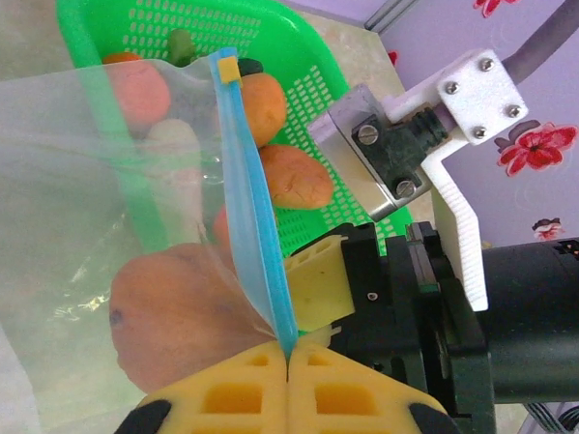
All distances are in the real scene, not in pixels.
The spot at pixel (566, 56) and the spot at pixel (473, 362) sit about 26.8 inches from each other.
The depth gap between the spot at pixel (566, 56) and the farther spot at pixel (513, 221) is 3.5 inches.
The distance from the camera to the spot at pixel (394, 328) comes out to 4.3 inches.
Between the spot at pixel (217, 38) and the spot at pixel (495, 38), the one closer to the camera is the spot at pixel (217, 38).
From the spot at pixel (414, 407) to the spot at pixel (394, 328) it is 1.9 inches.
